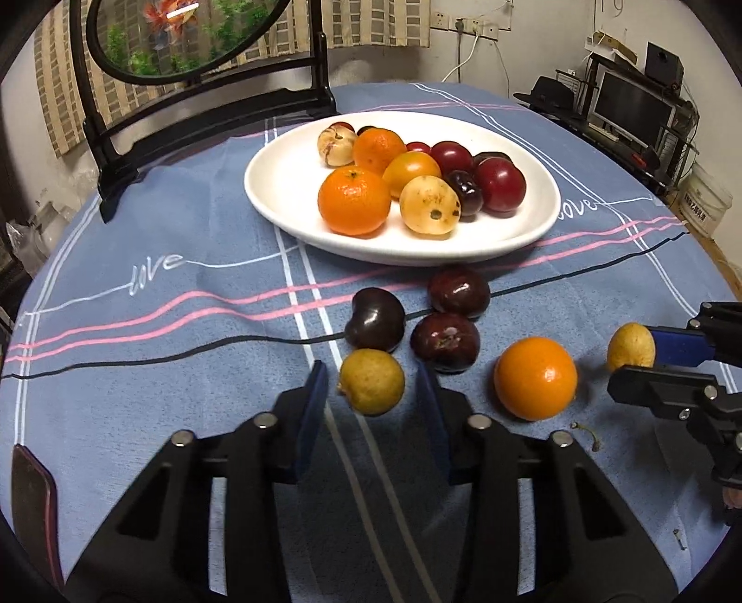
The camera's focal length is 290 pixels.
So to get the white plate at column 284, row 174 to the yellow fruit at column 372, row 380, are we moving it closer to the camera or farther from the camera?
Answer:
Closer.
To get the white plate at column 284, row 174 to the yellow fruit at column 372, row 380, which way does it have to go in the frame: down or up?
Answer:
Down.
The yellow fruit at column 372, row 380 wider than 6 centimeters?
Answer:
No.
